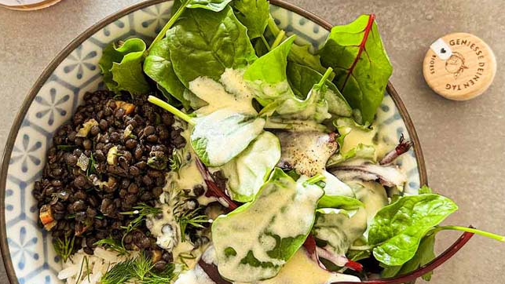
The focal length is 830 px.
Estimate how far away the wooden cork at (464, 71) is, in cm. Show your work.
Endpoints: (421, 66), (497, 66)
Actual size ≈ 4.1 cm
Size in the image = 497 - 421 = 76 px
Distance = focal length * actual size / size in the image = 830 * 4.1 / 76 = 44.8 cm
